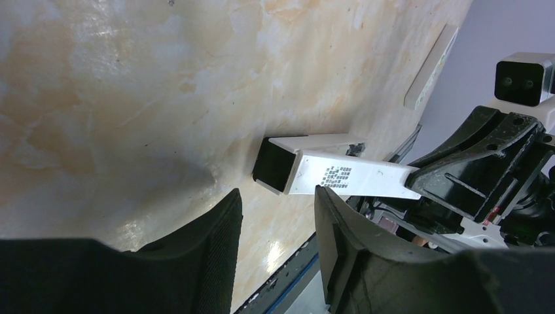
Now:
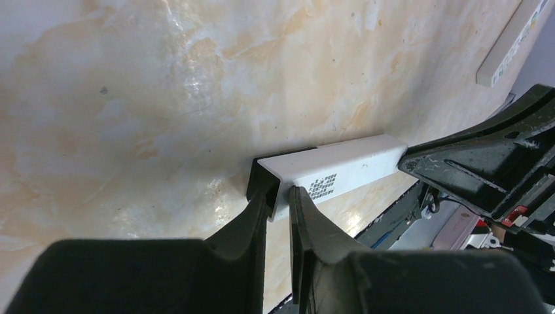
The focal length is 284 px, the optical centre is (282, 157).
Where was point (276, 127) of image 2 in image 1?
[283, 97]
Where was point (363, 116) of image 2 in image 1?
[338, 109]
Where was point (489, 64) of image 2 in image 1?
[414, 90]
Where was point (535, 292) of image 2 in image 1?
on the gripper
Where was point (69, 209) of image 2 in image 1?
[102, 130]
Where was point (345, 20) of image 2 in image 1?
[343, 13]
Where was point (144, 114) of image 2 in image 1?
[196, 41]
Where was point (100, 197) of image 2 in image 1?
[134, 125]
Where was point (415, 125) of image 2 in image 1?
[366, 131]
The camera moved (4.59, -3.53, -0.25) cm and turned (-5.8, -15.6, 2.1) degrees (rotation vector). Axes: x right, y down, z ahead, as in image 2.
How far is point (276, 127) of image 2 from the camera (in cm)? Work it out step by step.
Match in image 1: (283, 97)
Lens distortion: small
Corrected for the turn = (283, 97) rotated by (5.8, 15.6, -2.1) degrees = (361, 62)
Disparity in x = 361 − 276 = 85 px
Pixels from centre = 361 − 282 = 79 px
Depth = (focal length × move right − pixels from centre × move ahead) / disparity = (284 × 4.59 − 79 × (-0.25)) / 85 = (1303.56 − (-19.75)) / 85 = 1323.31 / 85 = 15.6 cm
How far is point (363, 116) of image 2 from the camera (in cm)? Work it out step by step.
Match in image 1: (338, 109)
Lens distortion: small
Corrected for the turn = (338, 109) rotated by (5.8, 15.6, -2.1) degrees = (425, 68)
Disparity in x = 425 − 363 = 62 px
Pixels from centre = 425 − 282 = 143 px
Depth = (focal length × move right − pixels from centre × move ahead) / disparity = (284 × 4.59 − 143 × (-0.25)) / 62 = (1303.56 − (-35.75)) / 62 = 1339.31 / 62 = 21.6 cm
